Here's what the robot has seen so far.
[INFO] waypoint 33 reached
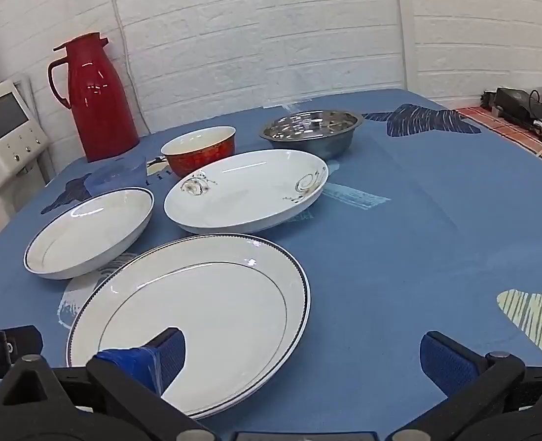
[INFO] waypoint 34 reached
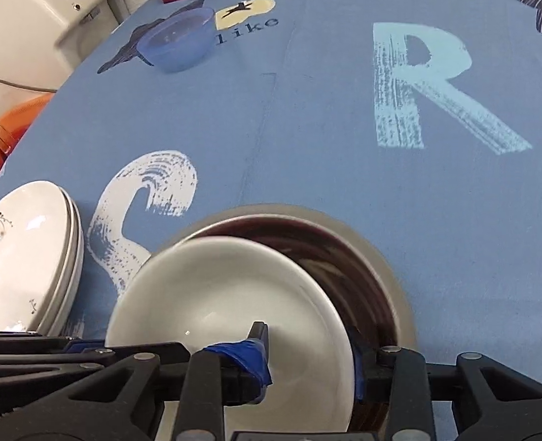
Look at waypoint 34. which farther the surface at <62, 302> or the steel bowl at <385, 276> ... The surface at <62, 302>
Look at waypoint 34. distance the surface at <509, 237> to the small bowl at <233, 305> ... 16.1 centimetres
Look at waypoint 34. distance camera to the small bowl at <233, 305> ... 15.5 centimetres
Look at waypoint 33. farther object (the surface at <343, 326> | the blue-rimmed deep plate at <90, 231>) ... The blue-rimmed deep plate at <90, 231>
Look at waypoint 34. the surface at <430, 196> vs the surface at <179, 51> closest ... The surface at <430, 196>
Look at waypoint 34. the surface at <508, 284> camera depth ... 16.9 centimetres
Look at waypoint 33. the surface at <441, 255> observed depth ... 27.8 centimetres
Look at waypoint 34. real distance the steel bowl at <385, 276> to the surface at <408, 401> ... 8.5 centimetres
